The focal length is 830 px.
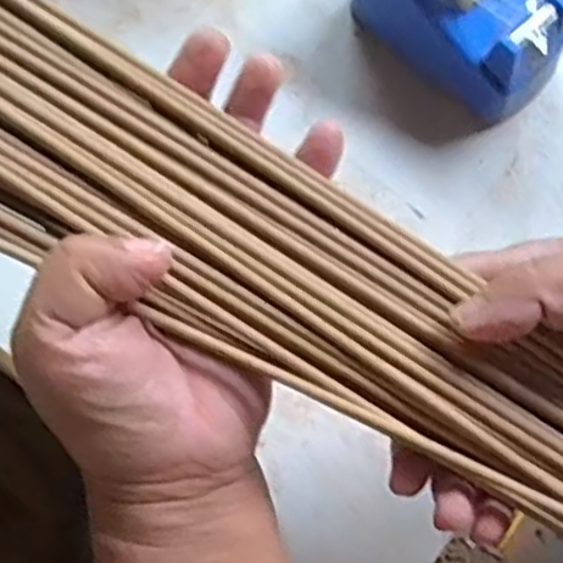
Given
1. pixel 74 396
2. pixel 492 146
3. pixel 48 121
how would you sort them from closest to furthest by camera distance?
pixel 74 396 < pixel 48 121 < pixel 492 146

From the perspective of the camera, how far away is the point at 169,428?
248mm

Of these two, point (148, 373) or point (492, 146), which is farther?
point (492, 146)

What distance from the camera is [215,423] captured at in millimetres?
256

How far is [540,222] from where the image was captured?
1.266 feet

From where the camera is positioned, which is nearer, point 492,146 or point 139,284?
point 139,284

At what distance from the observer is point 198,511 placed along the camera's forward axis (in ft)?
0.85

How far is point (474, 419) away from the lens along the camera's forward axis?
25.8 cm

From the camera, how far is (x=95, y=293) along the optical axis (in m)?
0.23

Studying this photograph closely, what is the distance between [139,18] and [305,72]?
8.7 centimetres

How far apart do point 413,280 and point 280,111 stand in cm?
17.3

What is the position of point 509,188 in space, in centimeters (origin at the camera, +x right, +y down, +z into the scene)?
(10.9, -4.4, 39.4)

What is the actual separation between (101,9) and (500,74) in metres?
0.20

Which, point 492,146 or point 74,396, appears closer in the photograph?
point 74,396

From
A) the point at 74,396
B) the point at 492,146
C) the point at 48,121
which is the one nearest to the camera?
the point at 74,396

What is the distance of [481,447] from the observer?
0.26 m

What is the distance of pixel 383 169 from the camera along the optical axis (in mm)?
400

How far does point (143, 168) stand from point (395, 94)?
18.7 cm

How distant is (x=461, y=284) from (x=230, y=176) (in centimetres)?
8.1

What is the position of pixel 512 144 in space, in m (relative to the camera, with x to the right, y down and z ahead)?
(0.112, -0.065, 0.401)

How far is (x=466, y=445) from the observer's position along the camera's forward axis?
0.840 feet

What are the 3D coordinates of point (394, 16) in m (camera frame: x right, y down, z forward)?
(0.053, -0.122, 0.395)

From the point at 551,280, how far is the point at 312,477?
0.15 meters
